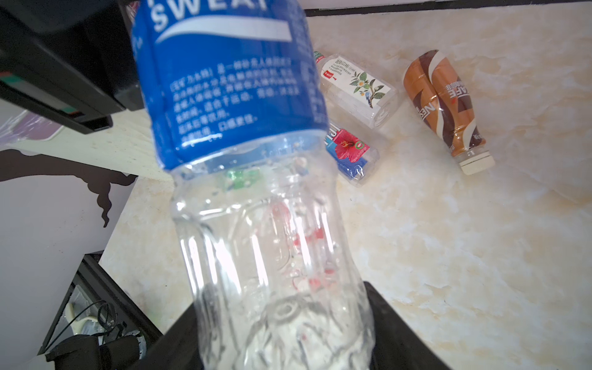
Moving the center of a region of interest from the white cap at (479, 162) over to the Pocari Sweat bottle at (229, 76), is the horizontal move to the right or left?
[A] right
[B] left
[B] left
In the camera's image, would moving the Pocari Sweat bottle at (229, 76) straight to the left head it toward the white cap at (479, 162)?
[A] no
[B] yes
[A] no
